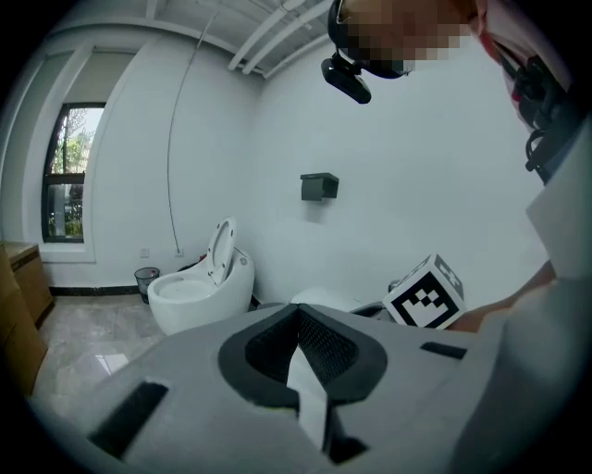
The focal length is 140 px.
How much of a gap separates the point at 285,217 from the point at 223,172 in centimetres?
91.6

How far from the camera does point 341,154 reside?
64.2 centimetres

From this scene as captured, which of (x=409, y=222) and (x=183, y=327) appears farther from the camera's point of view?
(x=183, y=327)

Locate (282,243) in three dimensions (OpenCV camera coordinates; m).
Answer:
(-0.093, 0.055, 0.952)

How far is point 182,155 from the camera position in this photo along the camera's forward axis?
964mm

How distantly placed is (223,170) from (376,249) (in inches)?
58.78

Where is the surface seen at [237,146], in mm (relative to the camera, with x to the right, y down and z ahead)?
(-635, -965, 1291)

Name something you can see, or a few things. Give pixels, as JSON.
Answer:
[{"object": "small bin", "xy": [146, 279]}]

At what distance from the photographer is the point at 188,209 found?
1.117 meters

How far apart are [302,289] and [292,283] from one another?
82 millimetres

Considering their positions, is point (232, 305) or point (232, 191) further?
point (232, 191)

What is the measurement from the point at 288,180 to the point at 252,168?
560 millimetres

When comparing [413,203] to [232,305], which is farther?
[232,305]

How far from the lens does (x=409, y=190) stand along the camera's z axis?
447 mm

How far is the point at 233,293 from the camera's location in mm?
724

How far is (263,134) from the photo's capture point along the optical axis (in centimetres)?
115.2

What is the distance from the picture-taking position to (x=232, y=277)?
72.4 cm

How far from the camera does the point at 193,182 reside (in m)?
1.099
